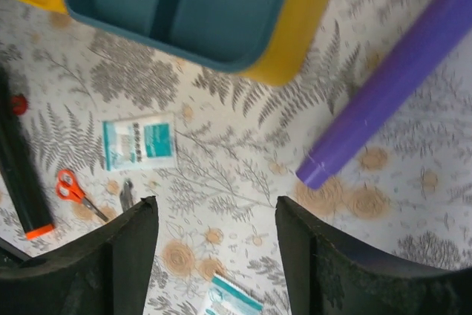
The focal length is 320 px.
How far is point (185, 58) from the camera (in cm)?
19.1
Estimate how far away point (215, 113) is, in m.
0.325
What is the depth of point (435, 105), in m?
0.251
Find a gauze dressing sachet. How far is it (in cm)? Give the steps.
Location: (139, 143)
Edges: (137, 117), (141, 168)
Apparent size = √((141 − 137)² + (168 − 117)²) = 51 px
Physical size ≈ 5.8 cm
Distance from the camera = focal length × physical size ÷ apparent size = 320 × 5.8 ÷ 51 = 36.4 cm
